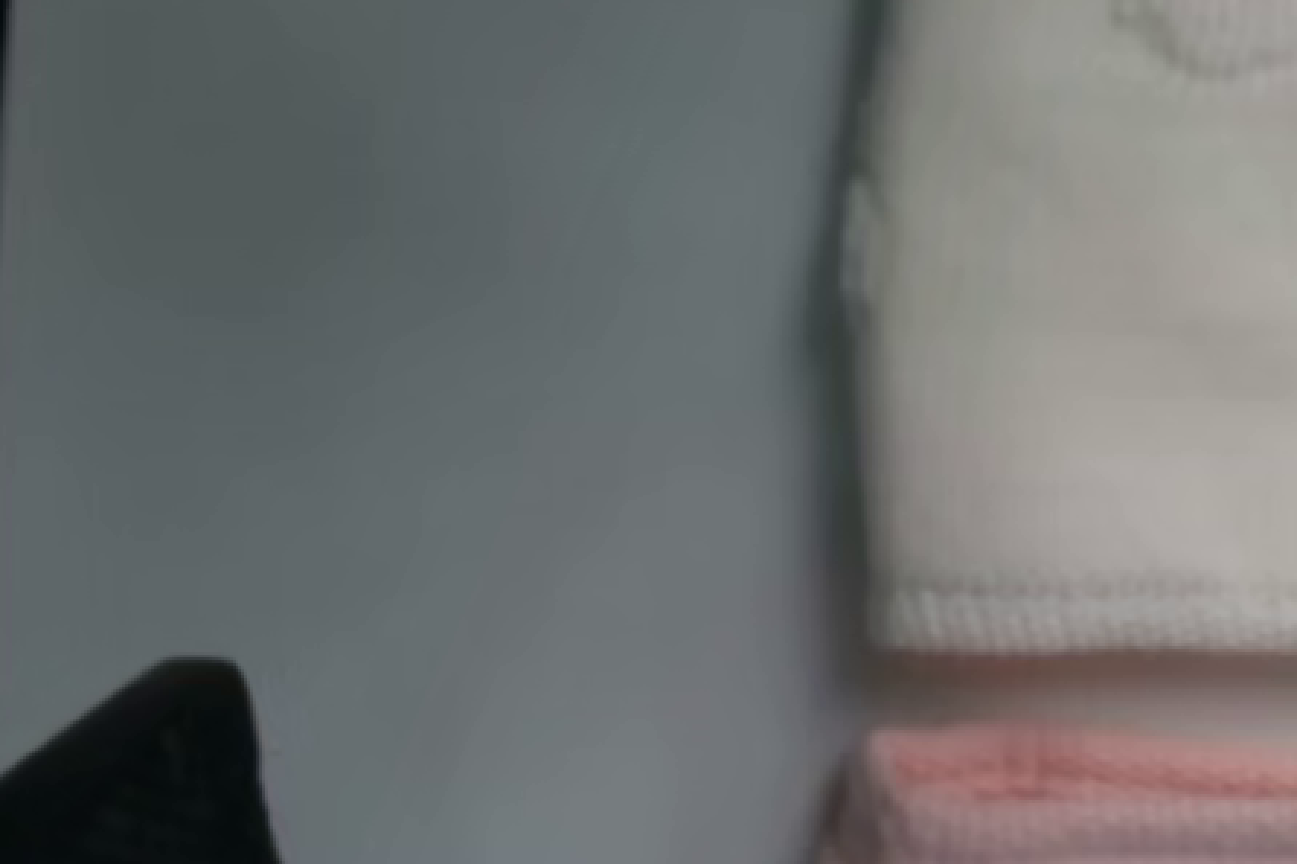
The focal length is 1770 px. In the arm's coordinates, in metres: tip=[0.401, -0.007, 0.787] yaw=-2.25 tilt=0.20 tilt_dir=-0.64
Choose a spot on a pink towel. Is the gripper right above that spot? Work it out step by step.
Pink towel: at (1272, 850)
Where the gripper would land: (918, 489)
Error right in the image ≈ 0.033 m
Error up in the image ≈ -0.034 m
Image right, in the arm's axes = (cos(yaw), sin(yaw)) = (cos(-2.25), sin(-2.25)) = (-0.628, -0.778)
Image up, in the arm's axes = (-sin(yaw), cos(yaw)) = (0.778, -0.628)
Move = error right * image right + error up * image up = 0.033 * (-0.628, -0.778) + (-0.034) * (0.778, -0.628) = (-0.047, -0.004) m
Goal = tip + move = (0.401, -0.007) + (-0.047, -0.004) = (0.354, -0.011) m
Length of the move = sqrt((-0.047)^2 + (-0.004)^2) = 0.047 m
Lined up (within 0.02 m)? 0.047 >= 0.02, so no
